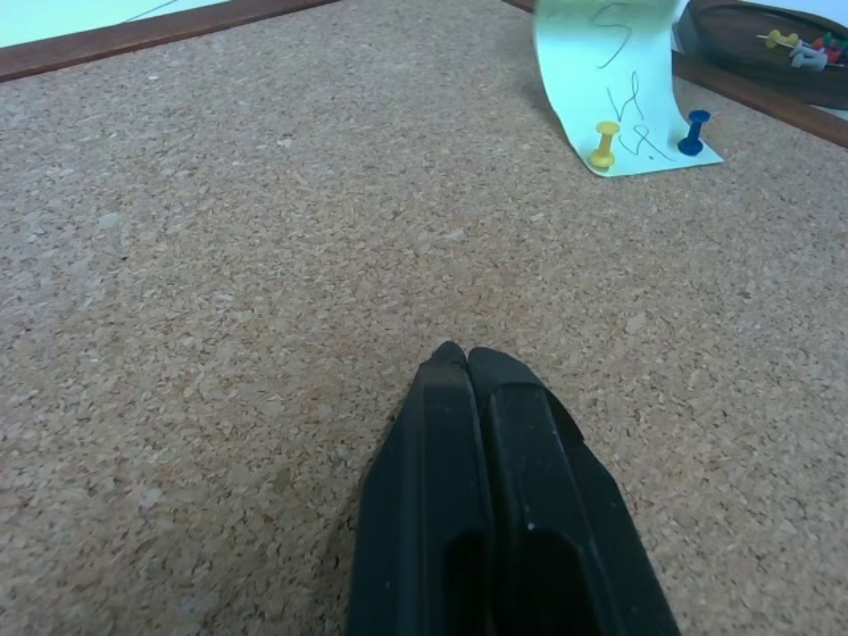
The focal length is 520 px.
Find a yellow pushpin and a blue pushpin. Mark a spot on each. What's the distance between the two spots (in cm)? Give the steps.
Yellow pushpin: at (602, 158), depth ≈ 16.1 cm
Blue pushpin: at (690, 145), depth ≈ 17.2 cm
Offset across the image ≈ 3.5 cm
Depth offset = 17.2 − 16.1 = 1.1 cm
Total distance = √(offset across the image² + depth offset²) = √(3.5² + 1.1²) = 3.7 cm
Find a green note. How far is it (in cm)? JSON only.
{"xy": [604, 52], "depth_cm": 18.4}
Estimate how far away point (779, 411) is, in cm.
11.1
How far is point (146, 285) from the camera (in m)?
0.115
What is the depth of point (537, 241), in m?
0.138
